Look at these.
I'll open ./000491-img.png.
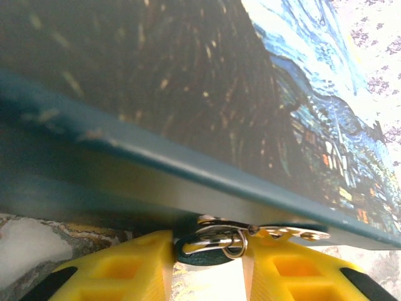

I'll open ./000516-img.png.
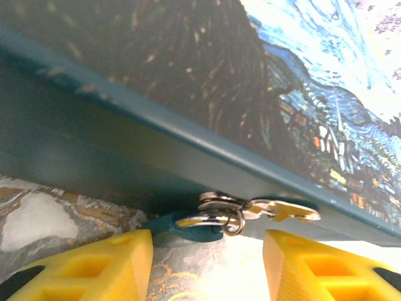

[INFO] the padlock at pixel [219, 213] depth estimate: 0.07 metres
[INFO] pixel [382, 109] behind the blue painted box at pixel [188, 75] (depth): 0.06 metres
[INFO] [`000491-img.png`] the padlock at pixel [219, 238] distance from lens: 0.08 metres
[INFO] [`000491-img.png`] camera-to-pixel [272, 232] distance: 0.07 metres
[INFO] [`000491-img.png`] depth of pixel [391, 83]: 0.52 metres
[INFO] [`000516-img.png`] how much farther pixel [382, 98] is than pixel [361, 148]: 0.03 metres
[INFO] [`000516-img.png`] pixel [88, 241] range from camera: 0.09 metres
